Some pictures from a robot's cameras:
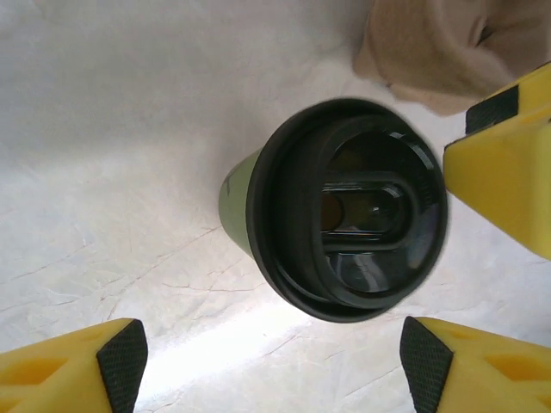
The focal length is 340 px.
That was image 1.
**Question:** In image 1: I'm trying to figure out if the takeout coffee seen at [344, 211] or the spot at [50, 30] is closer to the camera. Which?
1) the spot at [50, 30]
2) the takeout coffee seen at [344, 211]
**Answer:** 2

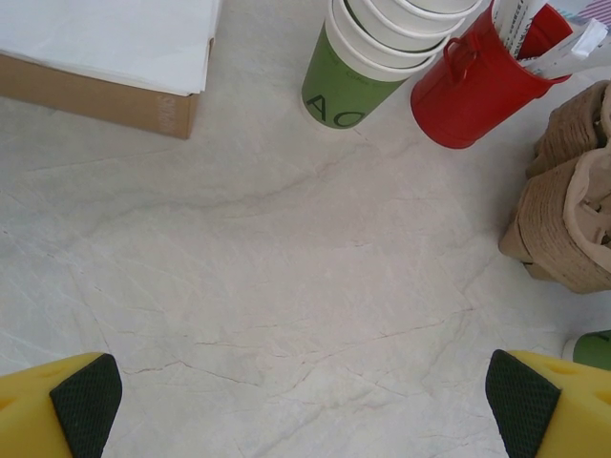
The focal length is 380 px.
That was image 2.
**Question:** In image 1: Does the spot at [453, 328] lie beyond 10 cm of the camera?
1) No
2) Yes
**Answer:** 1

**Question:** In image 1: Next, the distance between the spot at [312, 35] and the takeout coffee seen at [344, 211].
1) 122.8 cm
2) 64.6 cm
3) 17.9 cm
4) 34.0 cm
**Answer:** 3

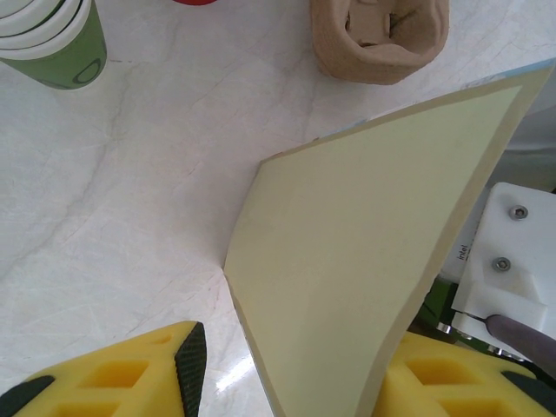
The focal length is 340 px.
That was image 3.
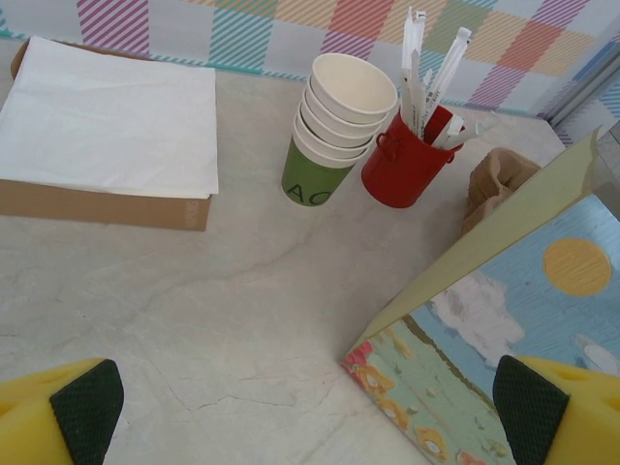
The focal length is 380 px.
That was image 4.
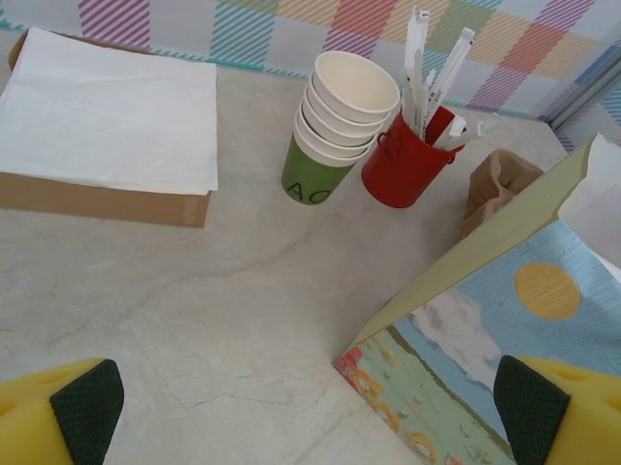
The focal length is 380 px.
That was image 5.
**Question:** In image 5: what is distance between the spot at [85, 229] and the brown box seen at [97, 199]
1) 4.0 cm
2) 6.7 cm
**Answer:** 1

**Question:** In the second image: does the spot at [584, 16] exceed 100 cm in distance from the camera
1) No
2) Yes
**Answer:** 1

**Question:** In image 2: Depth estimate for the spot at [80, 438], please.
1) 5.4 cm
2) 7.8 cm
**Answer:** 2

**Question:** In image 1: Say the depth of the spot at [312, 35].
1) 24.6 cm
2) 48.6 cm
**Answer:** 1

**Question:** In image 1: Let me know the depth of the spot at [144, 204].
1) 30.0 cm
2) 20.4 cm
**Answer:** 2

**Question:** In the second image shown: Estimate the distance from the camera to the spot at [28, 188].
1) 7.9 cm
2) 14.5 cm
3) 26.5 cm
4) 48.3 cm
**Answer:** 3

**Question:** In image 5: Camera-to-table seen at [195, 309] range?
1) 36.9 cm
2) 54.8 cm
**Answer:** 1

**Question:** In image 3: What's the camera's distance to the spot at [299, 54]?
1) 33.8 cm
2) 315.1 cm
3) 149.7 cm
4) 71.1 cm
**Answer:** 1

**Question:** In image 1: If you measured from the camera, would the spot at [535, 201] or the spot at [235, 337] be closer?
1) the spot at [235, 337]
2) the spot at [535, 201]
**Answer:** 2

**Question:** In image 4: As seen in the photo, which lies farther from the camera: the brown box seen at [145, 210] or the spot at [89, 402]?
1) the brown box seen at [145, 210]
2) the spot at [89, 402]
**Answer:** 1

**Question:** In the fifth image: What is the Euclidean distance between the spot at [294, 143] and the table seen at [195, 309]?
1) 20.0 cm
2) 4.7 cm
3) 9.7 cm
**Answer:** 1

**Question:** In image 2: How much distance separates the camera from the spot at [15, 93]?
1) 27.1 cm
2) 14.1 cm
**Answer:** 1

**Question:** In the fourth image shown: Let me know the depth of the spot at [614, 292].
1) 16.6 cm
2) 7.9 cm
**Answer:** 1

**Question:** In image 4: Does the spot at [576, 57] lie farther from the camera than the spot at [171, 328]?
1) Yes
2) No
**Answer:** 1

